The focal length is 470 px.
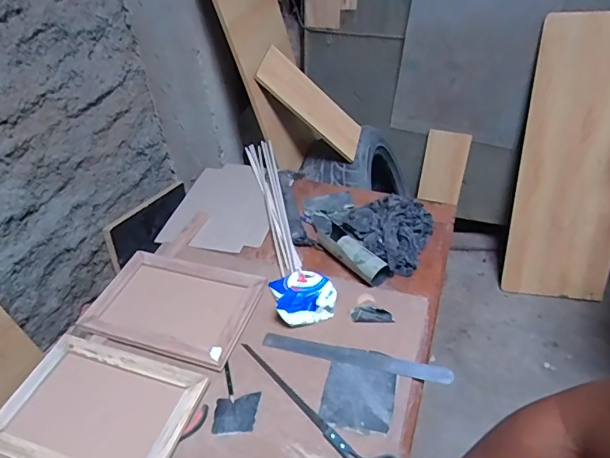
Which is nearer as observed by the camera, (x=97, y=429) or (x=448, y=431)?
(x=97, y=429)

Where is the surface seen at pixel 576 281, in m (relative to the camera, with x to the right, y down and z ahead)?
(1.061, 0.205, 1.819)

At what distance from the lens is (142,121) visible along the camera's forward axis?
1350 millimetres

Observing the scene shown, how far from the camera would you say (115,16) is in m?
1.173

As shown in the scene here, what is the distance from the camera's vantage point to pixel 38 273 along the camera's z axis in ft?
3.668

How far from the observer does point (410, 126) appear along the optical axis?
69.51 inches

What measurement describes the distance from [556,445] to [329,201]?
790mm

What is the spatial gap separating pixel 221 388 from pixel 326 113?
2.783 feet

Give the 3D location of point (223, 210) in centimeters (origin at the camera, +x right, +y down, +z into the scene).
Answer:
(-22.1, -5.1, 126.6)

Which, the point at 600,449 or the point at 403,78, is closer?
the point at 600,449

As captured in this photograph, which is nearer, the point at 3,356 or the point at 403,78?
the point at 3,356

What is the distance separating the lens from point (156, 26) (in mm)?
1202

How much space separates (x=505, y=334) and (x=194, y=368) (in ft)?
4.248

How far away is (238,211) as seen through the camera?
1268mm

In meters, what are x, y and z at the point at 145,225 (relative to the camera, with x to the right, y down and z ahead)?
(-0.482, -0.012, 1.411)

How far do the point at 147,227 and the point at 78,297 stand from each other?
11.10 inches

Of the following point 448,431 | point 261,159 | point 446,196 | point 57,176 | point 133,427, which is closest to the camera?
point 133,427

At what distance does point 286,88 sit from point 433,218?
0.537 meters

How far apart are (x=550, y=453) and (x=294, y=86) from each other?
3.637 feet

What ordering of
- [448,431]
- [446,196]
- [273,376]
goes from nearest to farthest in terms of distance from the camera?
[273,376] < [448,431] < [446,196]

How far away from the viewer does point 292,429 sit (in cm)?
71.7

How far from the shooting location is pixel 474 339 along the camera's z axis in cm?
168.4

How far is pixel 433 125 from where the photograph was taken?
5.686 feet
